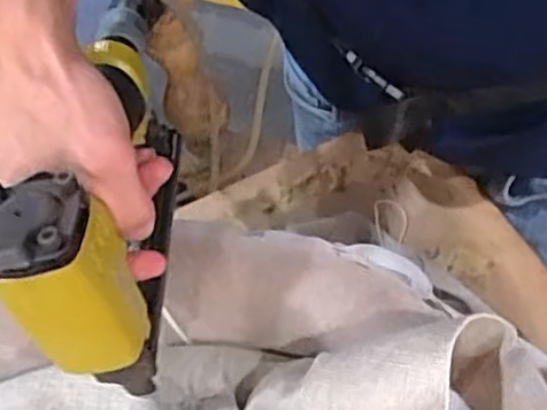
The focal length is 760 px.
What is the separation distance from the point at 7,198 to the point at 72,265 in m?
0.042

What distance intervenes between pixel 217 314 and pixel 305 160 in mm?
189

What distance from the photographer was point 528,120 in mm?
458

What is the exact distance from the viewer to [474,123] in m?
0.467

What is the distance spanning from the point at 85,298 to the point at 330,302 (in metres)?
0.144

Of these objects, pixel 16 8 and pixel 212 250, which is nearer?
pixel 16 8

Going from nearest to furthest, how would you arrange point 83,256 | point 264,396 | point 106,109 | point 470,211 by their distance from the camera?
point 83,256, point 106,109, point 264,396, point 470,211

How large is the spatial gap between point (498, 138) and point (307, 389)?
21.6 centimetres

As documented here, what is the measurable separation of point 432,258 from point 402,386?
19.9 cm

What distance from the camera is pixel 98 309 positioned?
1.053 feet

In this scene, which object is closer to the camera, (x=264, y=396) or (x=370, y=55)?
(x=264, y=396)

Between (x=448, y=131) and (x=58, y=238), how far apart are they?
0.275 m

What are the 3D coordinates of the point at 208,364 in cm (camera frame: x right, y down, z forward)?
(-3.5, 8.8, 42.5)

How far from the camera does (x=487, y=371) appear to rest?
0.357 m

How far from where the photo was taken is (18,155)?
13.21 inches

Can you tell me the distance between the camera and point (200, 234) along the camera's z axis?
47.1 cm

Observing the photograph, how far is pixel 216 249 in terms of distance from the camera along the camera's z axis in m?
0.444

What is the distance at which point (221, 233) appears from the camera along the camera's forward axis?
0.461 m

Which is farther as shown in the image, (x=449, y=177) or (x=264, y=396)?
(x=449, y=177)

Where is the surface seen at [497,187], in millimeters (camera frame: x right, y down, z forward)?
(162, -12, 537)

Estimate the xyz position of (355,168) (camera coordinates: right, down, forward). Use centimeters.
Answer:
(6.3, -2.8, 57.4)

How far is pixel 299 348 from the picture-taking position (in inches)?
16.27

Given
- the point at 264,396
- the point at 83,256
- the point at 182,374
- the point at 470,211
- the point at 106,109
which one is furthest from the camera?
the point at 470,211
